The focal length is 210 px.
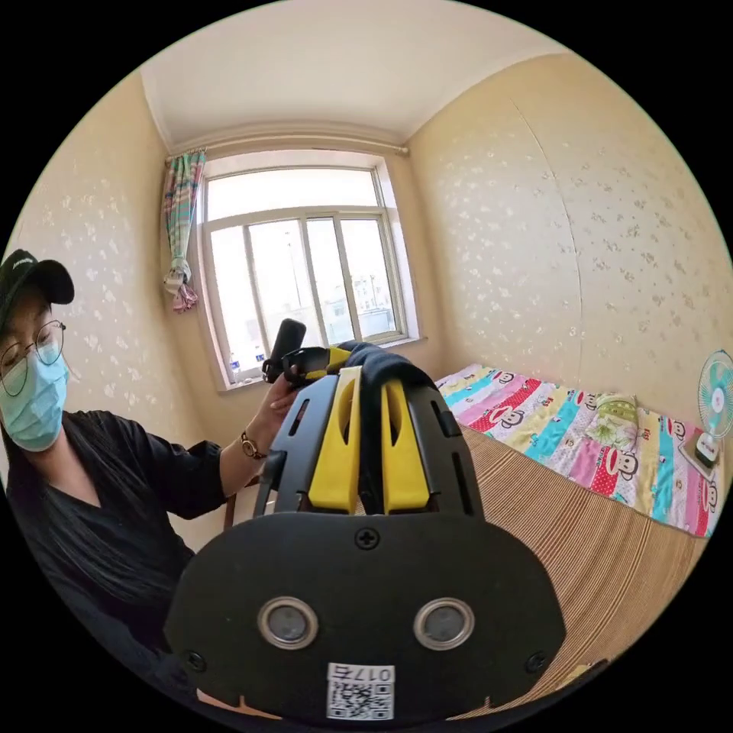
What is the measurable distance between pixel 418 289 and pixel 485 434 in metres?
1.43

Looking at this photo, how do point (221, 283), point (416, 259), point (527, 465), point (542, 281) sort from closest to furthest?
point (527, 465), point (542, 281), point (221, 283), point (416, 259)

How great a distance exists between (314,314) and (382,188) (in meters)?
1.48

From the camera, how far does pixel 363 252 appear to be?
5.965 feet

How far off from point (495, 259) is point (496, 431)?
1226 mm

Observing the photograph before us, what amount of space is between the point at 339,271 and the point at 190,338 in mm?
1336

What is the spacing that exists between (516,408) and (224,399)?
2.01 metres

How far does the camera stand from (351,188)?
1.60 m

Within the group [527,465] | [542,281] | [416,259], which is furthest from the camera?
[416,259]

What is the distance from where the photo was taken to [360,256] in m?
1.81

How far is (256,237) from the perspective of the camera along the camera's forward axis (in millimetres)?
1406

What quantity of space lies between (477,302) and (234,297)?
1.97 meters

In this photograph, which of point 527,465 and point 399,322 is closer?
point 527,465

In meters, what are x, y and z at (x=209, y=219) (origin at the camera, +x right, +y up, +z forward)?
(-1.300, 1.293, 1.199)

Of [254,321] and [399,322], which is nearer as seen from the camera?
[254,321]

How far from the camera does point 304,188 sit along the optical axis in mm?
1443

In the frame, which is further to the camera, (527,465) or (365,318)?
(365,318)

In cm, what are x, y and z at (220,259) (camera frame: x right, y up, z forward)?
(-116.2, 92.4, 132.1)

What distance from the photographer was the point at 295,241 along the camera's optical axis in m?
1.54

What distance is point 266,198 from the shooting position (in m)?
1.35

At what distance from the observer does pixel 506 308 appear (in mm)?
1342

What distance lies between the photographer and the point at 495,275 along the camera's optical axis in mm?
1324

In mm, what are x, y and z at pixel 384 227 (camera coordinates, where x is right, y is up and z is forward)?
(181, 1443, 1792)
